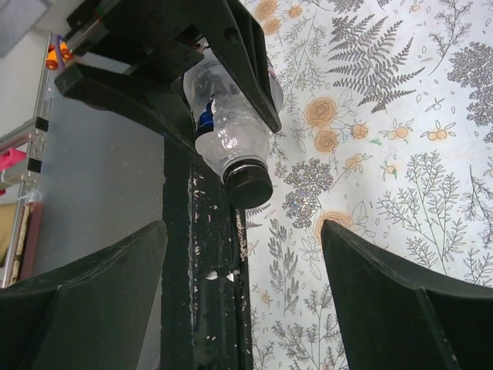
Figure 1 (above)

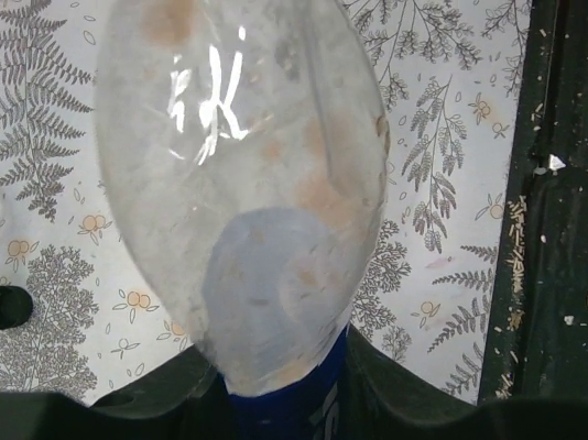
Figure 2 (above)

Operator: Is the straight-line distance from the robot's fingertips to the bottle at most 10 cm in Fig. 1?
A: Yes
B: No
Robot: A: Yes
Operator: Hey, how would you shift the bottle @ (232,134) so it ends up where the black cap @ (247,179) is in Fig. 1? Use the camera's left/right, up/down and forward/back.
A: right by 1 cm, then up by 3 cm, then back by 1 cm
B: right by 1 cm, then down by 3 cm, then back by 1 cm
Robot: B: right by 1 cm, then down by 3 cm, then back by 1 cm
